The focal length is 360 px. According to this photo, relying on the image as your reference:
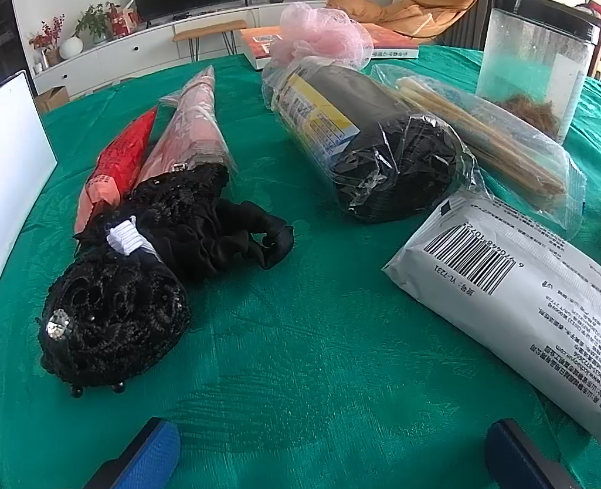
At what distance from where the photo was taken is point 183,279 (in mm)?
146

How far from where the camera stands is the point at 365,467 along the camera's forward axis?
91 mm

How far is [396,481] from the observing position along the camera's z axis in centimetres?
8.7

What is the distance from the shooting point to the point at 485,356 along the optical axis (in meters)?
0.115

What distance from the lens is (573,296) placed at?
110 mm

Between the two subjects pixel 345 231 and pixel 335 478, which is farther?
pixel 345 231

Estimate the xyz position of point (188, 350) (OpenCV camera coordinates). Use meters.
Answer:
(-0.043, 0.038, 0.128)

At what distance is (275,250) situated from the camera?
5.59 inches

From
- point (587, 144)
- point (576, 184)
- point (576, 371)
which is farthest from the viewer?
point (587, 144)

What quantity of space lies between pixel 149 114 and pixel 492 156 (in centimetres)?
22.0

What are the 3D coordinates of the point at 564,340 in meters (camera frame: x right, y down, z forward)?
(0.091, 0.029, 0.097)

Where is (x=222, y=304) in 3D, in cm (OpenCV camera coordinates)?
(-3.2, 2.3, 14.2)

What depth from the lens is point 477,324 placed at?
0.115 meters

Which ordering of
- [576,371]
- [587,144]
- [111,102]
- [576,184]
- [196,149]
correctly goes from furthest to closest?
[111,102], [587,144], [196,149], [576,184], [576,371]

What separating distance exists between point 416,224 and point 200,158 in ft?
0.359

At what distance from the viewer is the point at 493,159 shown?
0.508 ft

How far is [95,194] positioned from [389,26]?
1.806 metres

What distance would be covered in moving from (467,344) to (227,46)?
260.9cm

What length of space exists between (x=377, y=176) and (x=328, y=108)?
0.150 feet

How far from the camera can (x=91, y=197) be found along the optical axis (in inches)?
6.51

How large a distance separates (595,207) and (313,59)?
0.201m

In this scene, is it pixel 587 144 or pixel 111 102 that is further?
pixel 111 102

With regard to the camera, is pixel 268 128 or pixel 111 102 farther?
pixel 111 102
